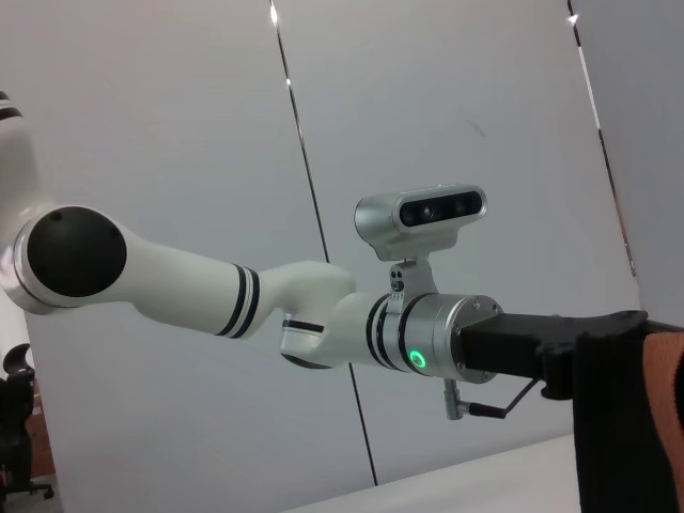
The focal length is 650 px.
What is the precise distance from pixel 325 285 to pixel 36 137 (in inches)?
18.84

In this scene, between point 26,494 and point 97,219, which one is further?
point 26,494

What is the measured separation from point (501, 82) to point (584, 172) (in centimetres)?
17.1

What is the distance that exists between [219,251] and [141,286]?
0.377 meters

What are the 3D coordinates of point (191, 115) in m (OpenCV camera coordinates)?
(-0.204, -0.185, 0.844)

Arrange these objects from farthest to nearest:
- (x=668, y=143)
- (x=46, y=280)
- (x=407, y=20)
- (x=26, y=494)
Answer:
(x=26, y=494) > (x=407, y=20) > (x=668, y=143) > (x=46, y=280)

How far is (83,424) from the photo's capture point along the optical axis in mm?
808

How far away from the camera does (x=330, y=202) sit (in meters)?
0.864

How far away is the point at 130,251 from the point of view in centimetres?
45.3

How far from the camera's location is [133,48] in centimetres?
83.9

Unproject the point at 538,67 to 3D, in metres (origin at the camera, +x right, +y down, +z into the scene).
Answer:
(0.265, -0.267, 0.914)

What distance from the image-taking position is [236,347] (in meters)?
0.838

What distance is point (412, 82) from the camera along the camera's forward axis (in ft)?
2.921

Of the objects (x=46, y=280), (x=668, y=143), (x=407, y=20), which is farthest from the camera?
(x=407, y=20)

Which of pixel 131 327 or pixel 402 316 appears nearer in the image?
pixel 402 316

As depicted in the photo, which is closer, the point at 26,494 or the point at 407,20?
the point at 407,20

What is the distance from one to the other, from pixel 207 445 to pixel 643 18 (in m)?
0.750

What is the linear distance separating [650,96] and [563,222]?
19.4cm

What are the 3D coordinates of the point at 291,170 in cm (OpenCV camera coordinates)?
(-7.7, -11.7, 85.8)

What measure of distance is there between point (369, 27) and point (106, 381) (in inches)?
22.76

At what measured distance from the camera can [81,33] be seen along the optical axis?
830 millimetres

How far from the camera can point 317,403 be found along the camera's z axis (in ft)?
2.776

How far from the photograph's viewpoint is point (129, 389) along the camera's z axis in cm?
81.7
